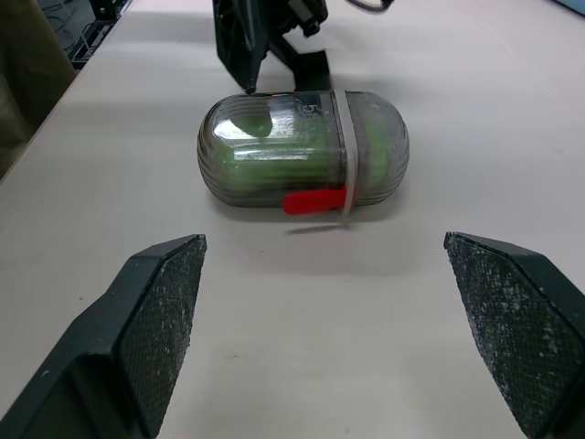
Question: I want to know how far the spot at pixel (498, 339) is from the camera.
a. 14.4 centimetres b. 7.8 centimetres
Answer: b

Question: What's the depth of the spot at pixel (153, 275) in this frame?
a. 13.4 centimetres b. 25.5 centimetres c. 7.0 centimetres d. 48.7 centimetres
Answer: c

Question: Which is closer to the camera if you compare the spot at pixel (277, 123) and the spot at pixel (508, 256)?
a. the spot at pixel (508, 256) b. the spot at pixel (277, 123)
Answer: a

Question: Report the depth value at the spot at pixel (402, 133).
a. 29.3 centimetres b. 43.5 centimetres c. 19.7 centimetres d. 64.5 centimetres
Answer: c

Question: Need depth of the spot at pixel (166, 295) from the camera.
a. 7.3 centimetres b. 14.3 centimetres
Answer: a

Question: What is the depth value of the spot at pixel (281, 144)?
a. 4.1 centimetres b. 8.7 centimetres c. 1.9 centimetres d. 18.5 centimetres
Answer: d

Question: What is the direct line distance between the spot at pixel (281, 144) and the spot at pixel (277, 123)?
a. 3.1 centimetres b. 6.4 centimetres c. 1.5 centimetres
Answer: c

